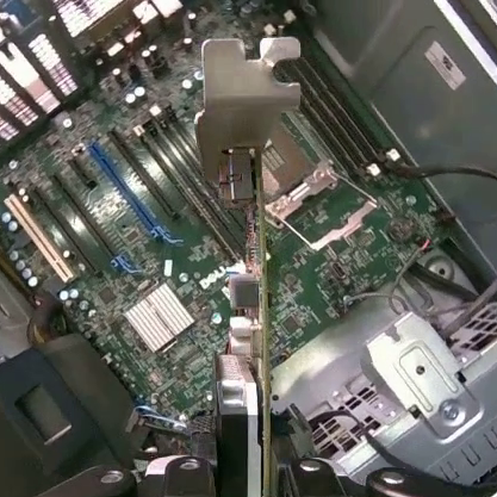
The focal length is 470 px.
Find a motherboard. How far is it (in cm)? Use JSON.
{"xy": [112, 223], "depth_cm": 40.0}
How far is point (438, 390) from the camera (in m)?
0.319
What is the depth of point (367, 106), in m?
0.397
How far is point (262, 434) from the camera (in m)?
0.135
